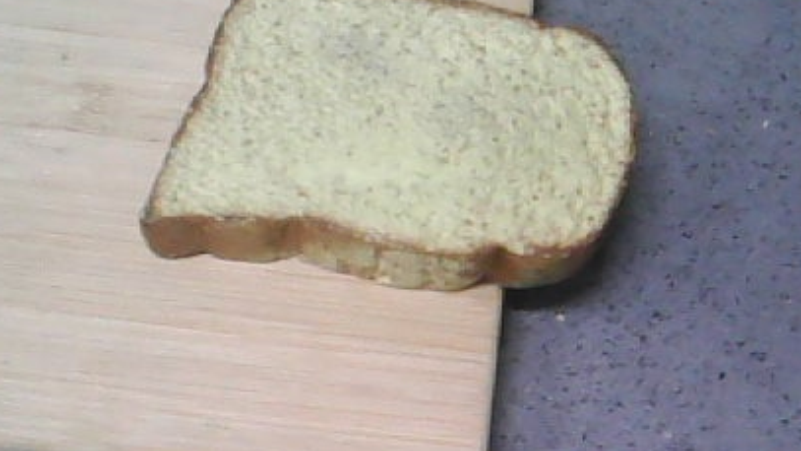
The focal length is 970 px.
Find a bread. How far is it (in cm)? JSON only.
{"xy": [386, 134], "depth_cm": 30.4}
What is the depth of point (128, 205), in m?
0.304
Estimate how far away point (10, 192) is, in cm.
30.3
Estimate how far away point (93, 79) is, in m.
0.331
